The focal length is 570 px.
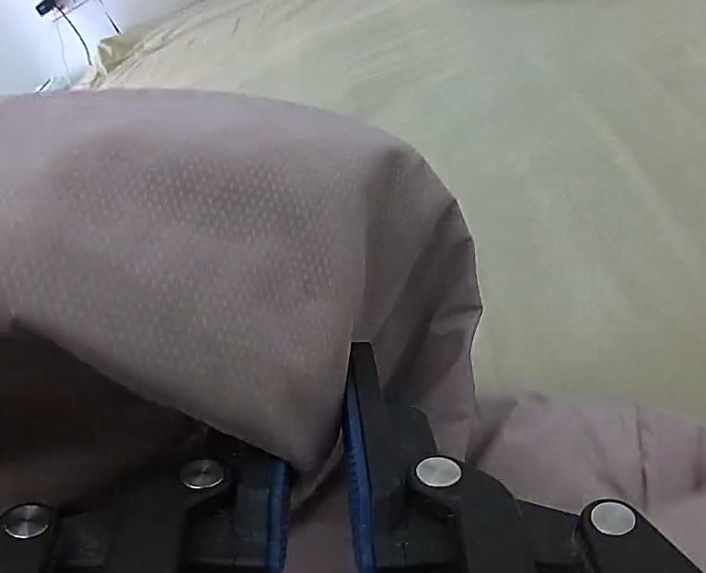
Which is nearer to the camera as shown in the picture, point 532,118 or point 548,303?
point 548,303

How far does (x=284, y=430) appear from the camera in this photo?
9.6 cm

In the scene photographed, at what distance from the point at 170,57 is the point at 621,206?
100.9cm

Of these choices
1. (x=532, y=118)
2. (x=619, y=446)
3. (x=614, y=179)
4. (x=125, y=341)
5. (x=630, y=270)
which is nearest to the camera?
(x=125, y=341)

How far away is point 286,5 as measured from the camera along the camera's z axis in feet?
3.224

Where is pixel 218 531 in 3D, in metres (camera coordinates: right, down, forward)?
(-0.019, 0.036, 0.076)

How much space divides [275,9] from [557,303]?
0.930 m

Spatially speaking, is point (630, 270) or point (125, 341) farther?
point (630, 270)

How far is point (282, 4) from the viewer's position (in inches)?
39.24

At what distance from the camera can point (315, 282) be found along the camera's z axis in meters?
0.105

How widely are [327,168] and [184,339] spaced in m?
0.046

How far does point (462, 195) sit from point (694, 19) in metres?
0.294

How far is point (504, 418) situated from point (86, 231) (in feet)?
0.563

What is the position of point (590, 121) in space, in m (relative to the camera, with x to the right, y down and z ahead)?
(0.171, -0.113, 0.370)

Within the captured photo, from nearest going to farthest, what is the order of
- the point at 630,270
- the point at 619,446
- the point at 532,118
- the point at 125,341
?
the point at 125,341 → the point at 619,446 → the point at 630,270 → the point at 532,118

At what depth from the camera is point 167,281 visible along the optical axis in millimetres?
90

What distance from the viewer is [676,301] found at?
244 mm

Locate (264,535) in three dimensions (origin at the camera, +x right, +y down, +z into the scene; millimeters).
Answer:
(-12, 36, 76)

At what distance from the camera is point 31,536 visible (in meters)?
0.064

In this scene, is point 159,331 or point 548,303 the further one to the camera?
point 548,303

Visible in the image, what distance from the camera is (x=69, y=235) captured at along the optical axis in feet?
0.279

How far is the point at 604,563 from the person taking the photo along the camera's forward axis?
0.064 m

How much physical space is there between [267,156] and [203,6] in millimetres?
1393
